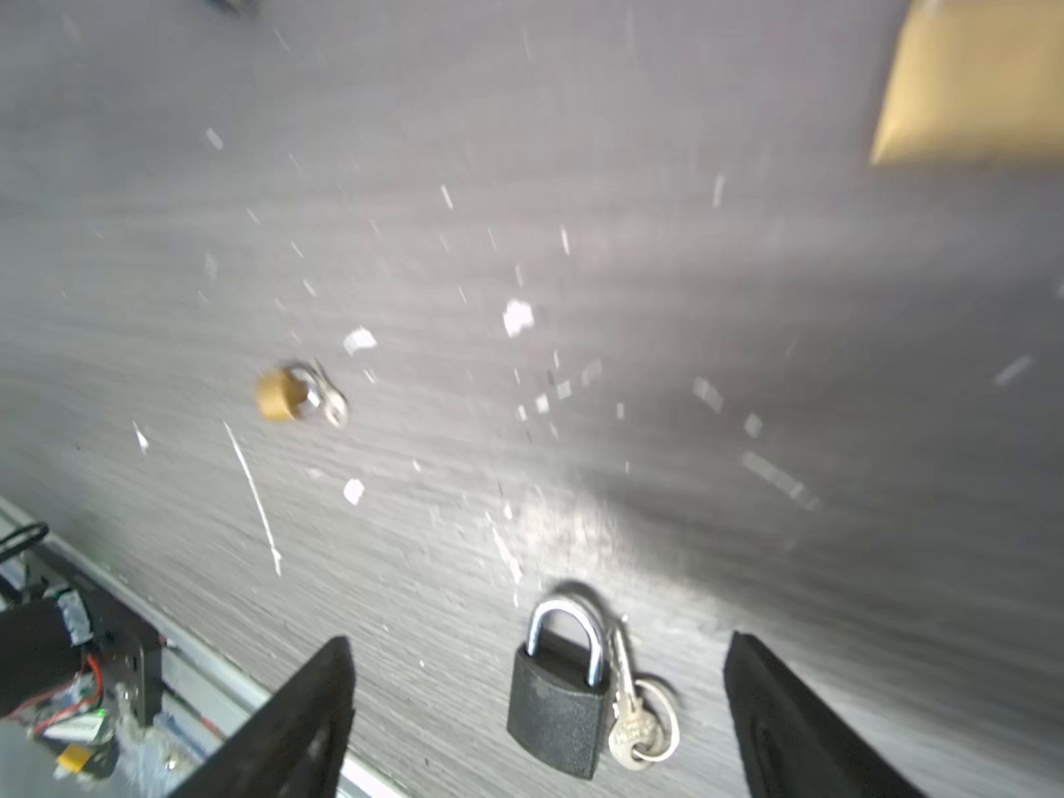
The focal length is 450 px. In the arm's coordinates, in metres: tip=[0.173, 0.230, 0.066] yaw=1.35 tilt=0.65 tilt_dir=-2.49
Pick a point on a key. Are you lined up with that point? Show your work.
Key: at (636, 733)
Where the gripper would land if it went straight down: (623, 566)
Error right in the picture ≈ 0.004 m
Error up in the picture ≈ -0.049 m
Picture right, in the arm's axes = (cos(yaw), sin(yaw)) = (cos(1.35), sin(1.35)) = (0.219, 0.976)
Picture up, in the arm's axes = (-sin(yaw), cos(yaw)) = (-0.976, 0.219)
Move = error right * picture right + error up * picture up = 0.004 * (0.219, 0.976) + (-0.049) * (-0.976, 0.219) = (0.049, -0.007) m
New position = tip + move = (0.173, 0.230) + (0.049, -0.007) = (0.222, 0.223) m
Length of the move = sqrt(0.049^2 + (-0.007)^2) = 0.049 m
Lined up (within 0.02 m)? 0.049 >= 0.02, so no
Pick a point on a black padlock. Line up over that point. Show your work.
Black padlock: at (560, 683)
Where the gripper would land if it went straight down: (623, 566)
Error right in the picture ≈ -0.017 m
Error up in the picture ≈ -0.035 m
Picture right, in the arm's axes = (cos(yaw), sin(yaw)) = (cos(1.35), sin(1.35)) = (0.219, 0.976)
Picture up, in the arm's axes = (-sin(yaw), cos(yaw)) = (-0.976, 0.219)
Move = error right * picture right + error up * picture up = -0.017 * (0.219, 0.976) + (-0.035) * (-0.976, 0.219) = (0.030, -0.024) m
New position = tip + move = (0.173, 0.230) + (0.030, -0.024) = (0.203, 0.206) m
Length of the move = sqrt(0.030^2 + (-0.024)^2) = 0.038 m
Lined up already (within 0.02 m)? 0.038 >= 0.02, so no
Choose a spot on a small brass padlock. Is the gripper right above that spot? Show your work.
Small brass padlock: at (294, 392)
Where the gripper would land if it went straight down: (623, 566)
Error right in the picture ≈ -0.148 m
Error up in the picture ≈ 0.050 m
Picture right, in the arm's axes = (cos(yaw), sin(yaw)) = (cos(1.35), sin(1.35)) = (0.219, 0.976)
Picture up, in the arm's axes = (-sin(yaw), cos(yaw)) = (-0.976, 0.219)
Move = error right * picture right + error up * picture up = -0.148 * (0.219, 0.976) + 0.050 * (-0.976, 0.219) = (-0.081, -0.133) m
New position = tip + move = (0.173, 0.230) + (-0.081, -0.133) = (0.092, 0.097) m
Length of the move = sqrt((-0.081)^2 + (-0.133)^2) = 0.156 m
Lined up (within 0.02 m)? 0.156 >= 0.02, so no
